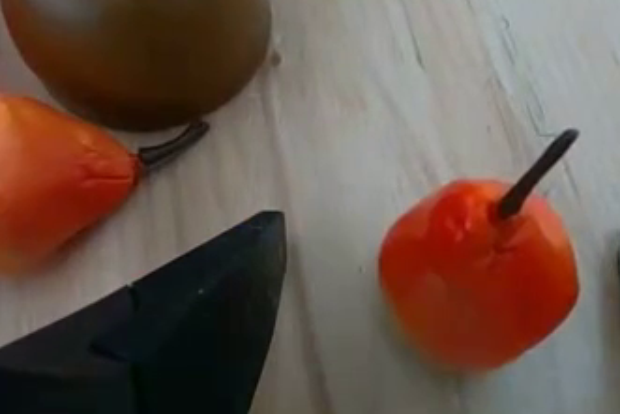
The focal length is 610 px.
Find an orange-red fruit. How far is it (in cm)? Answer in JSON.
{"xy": [478, 270], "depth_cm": 8.3}
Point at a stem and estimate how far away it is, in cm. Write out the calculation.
Position in the image: (158, 156)
Edge pixels: (141, 163), (209, 128)
Size in pixels = sqrt((209 - 141)^2 + (163 - 128)^2) = 76 px
Physical size ≈ 1.5 cm
Distance from the camera = focal length * physical size / size in pixels = 610 * 1.5 / 76 = 12.0 cm
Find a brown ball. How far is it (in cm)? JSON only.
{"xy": [137, 12], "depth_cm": 10.7}
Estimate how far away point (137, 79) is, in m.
0.112
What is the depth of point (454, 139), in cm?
12.2
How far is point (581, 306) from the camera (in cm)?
10.8
